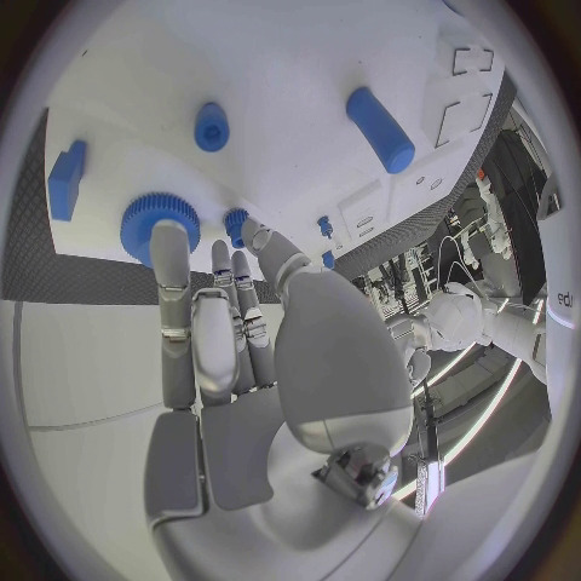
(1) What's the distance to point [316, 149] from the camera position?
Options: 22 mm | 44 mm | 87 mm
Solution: 87 mm
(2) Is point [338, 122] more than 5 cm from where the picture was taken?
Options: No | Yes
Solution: Yes
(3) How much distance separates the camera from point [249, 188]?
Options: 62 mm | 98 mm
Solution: 98 mm
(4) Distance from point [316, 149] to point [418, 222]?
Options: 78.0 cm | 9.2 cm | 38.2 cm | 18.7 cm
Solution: 38.2 cm
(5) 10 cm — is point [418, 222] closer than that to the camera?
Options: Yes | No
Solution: No
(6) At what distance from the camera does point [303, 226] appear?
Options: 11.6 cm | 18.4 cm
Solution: 18.4 cm
